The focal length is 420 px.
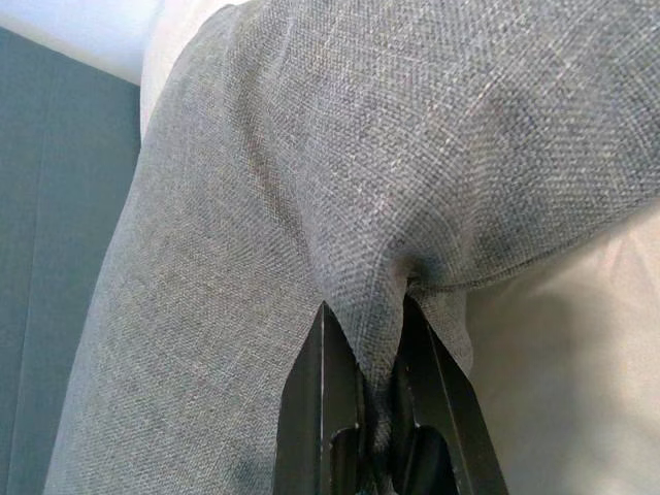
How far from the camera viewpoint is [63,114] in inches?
28.51

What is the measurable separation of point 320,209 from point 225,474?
0.07 meters

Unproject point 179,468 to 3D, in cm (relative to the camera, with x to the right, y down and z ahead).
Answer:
(-4.0, 6.0, 10.9)

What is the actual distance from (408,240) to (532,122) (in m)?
0.03

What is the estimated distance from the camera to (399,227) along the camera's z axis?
2.68 inches

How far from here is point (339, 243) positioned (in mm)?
73

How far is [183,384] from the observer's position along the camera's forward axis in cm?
11.9

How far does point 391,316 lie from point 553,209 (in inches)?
1.42

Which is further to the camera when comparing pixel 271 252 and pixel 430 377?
pixel 271 252

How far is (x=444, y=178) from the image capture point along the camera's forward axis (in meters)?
0.07

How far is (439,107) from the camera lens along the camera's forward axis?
0.07m

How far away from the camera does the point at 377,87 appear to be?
0.08 metres

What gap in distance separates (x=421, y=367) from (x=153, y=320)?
9.4cm

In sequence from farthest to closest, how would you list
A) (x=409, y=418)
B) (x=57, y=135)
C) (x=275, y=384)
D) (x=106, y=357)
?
(x=57, y=135), (x=106, y=357), (x=275, y=384), (x=409, y=418)

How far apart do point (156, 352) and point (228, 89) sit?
8.6cm

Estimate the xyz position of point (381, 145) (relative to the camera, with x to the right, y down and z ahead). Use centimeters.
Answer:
(0.9, -1.7, 7.2)

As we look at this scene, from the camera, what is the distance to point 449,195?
0.224 feet

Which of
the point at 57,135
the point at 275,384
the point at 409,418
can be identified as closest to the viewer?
the point at 409,418

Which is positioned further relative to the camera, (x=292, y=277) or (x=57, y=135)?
(x=57, y=135)

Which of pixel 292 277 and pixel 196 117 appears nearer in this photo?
pixel 292 277

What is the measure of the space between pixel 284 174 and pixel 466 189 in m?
0.05

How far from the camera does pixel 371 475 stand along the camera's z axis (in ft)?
0.24

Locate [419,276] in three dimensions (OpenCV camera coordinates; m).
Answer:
(0.017, 0.007, 0.080)
